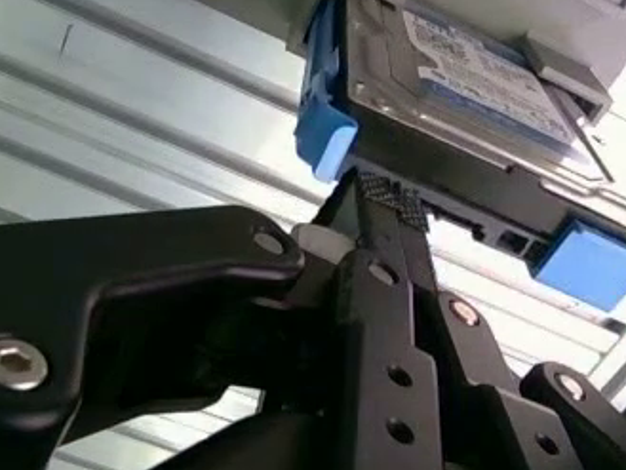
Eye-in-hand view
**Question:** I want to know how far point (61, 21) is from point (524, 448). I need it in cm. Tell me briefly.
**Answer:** Estimated: 30.5 cm.

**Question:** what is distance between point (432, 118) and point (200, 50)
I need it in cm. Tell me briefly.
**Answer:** About 17.2 cm apart.

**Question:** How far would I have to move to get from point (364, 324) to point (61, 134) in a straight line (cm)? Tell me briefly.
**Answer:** ~29.7 cm

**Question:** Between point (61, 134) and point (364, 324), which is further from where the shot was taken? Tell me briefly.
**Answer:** That's point (61, 134).

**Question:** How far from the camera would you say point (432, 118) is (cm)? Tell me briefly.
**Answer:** It's about 19.8 cm away.

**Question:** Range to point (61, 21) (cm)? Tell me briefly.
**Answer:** It's roughly 33.5 cm from the lens.

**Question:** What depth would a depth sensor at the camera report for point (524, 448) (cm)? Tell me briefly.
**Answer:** Roughly 8.9 cm from the viewpoint.

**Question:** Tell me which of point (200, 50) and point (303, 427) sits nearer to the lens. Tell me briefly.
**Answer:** Point (303, 427) is the nearer one.

